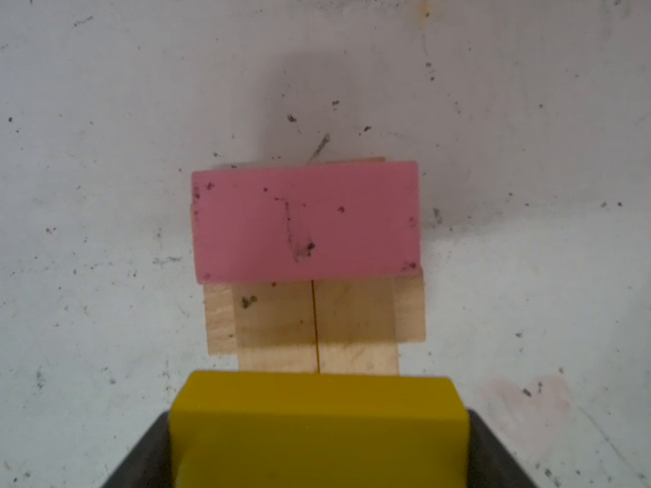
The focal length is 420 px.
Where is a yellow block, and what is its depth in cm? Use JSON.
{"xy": [306, 457], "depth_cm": 8.0}
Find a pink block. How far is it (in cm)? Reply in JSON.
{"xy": [311, 223], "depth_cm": 11.0}
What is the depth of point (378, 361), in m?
0.128
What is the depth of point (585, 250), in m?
0.156
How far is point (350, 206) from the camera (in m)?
0.110
